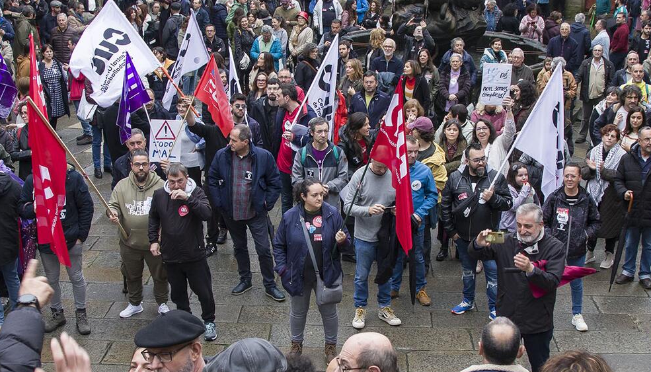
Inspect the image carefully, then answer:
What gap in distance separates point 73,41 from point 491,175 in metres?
10.2

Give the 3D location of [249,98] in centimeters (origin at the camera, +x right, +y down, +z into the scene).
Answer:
(-96, -110, 1262)

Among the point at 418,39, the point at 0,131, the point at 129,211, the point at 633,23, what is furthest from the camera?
the point at 633,23

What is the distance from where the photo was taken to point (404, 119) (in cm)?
886

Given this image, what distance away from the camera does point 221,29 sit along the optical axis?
20476 mm

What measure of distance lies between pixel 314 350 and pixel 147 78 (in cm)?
725

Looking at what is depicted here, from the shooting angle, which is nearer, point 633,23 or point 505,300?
point 505,300

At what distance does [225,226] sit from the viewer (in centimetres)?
1069

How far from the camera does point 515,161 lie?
9761 mm

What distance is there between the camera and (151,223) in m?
8.48

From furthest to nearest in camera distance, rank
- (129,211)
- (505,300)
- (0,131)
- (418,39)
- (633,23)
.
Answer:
(633,23) > (418,39) > (0,131) > (129,211) > (505,300)

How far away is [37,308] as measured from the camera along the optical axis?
361 centimetres

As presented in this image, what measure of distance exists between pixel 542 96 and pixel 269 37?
8.10 meters

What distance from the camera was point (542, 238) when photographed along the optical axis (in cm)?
742

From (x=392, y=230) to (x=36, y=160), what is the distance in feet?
10.1

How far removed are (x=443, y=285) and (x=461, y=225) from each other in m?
1.23

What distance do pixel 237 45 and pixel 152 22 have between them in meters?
1.88

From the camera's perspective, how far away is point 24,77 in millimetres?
11900

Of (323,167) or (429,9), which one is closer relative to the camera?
(323,167)

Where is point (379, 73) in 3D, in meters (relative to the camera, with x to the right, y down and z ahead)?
(0.73, -1.52, 13.62)

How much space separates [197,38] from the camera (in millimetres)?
11651

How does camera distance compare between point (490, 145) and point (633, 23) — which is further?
point (633, 23)

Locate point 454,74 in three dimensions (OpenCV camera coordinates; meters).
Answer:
(1.76, -1.52, 13.64)
